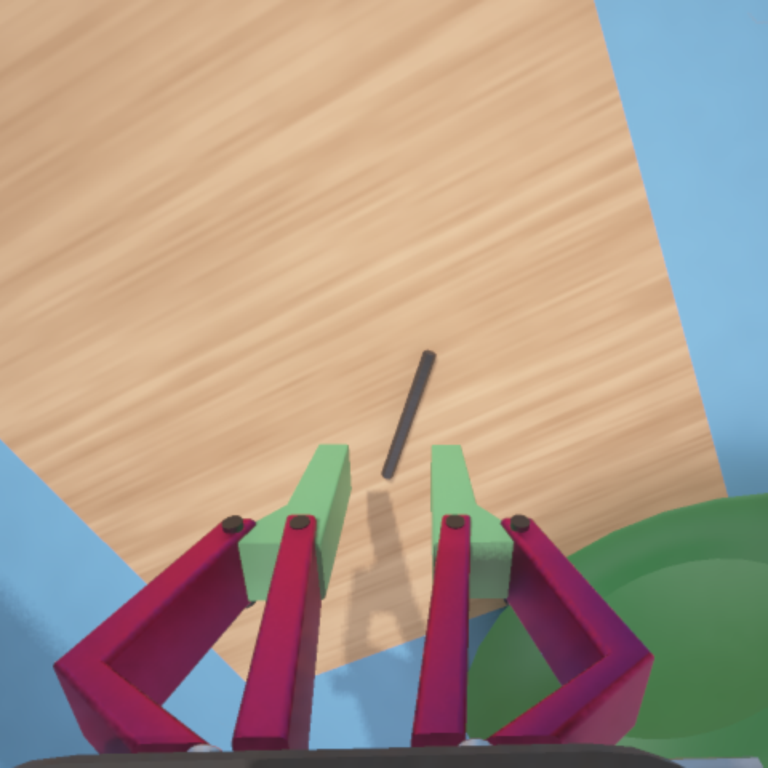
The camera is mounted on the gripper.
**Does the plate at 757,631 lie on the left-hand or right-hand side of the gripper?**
right

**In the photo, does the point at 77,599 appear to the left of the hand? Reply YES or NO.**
YES

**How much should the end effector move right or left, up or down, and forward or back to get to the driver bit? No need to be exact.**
right: 0.00 meters, up: 0.00 meters, forward: 0.04 meters

